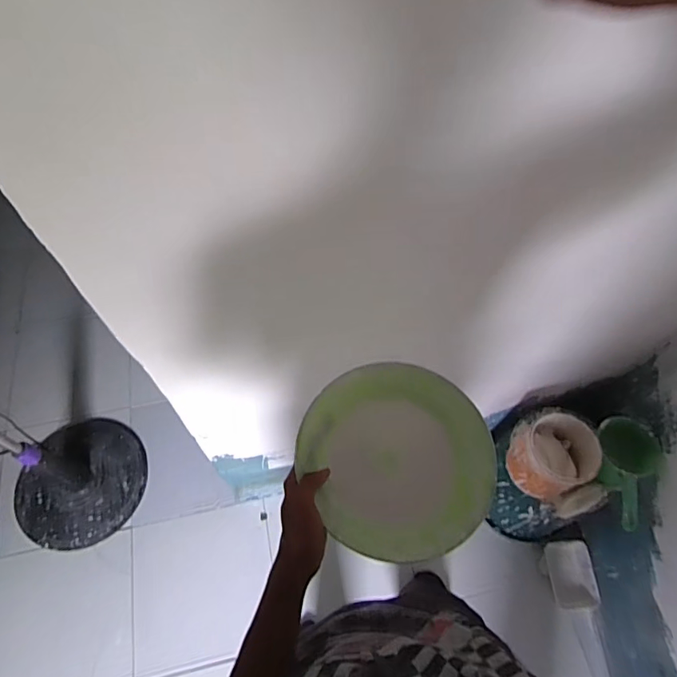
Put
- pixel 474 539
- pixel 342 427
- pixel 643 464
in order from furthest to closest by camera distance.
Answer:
pixel 474 539, pixel 643 464, pixel 342 427

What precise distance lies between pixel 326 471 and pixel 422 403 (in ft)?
0.45

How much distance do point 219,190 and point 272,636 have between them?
0.51 m

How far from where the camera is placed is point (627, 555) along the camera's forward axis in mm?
1261

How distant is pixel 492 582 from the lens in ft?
4.67

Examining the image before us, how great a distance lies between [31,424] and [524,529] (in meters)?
1.74

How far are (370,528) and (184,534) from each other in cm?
117.2

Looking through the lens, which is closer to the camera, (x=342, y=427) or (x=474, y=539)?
(x=342, y=427)

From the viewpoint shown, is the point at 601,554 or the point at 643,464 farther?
the point at 601,554

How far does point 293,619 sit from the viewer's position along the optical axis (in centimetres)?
48.9

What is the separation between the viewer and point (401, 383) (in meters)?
0.57

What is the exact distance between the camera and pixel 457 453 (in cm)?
53.6

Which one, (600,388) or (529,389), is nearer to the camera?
(529,389)

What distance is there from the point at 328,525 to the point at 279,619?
0.336 feet

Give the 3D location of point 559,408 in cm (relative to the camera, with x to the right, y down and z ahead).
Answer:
(62.0, 19.6, 133.5)

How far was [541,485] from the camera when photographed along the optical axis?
1.11m

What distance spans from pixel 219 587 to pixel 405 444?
117.5cm

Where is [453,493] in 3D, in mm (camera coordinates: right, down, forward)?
(126, 171, 524)

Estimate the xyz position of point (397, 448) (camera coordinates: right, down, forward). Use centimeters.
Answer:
(6.7, 12.6, 54.6)

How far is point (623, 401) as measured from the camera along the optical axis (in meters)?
1.28

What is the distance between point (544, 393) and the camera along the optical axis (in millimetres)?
1216

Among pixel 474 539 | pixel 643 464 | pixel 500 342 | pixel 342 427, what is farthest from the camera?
pixel 474 539

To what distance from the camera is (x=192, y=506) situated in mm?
1525
